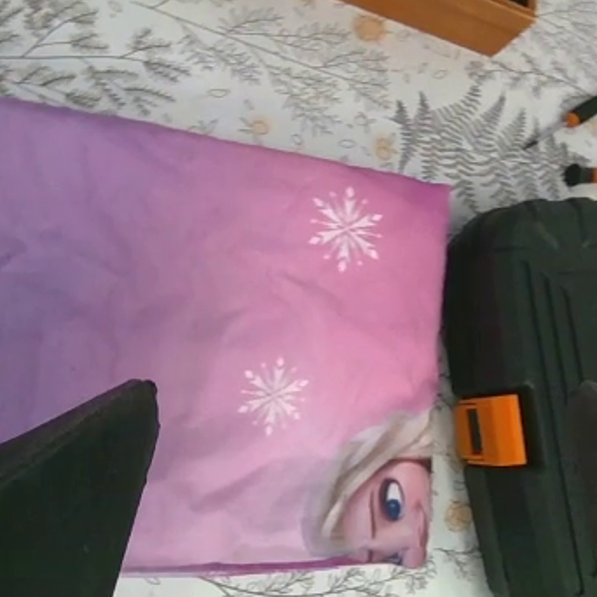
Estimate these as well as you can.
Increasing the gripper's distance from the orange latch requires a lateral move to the left.
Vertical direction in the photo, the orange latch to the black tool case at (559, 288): up.
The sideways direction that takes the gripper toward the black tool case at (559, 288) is right.
